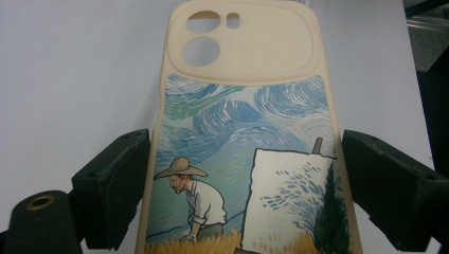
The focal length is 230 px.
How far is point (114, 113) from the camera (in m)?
0.21
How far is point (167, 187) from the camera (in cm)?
7.7
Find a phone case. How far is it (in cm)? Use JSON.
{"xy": [247, 193], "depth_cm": 7.6}
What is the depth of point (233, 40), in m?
0.10
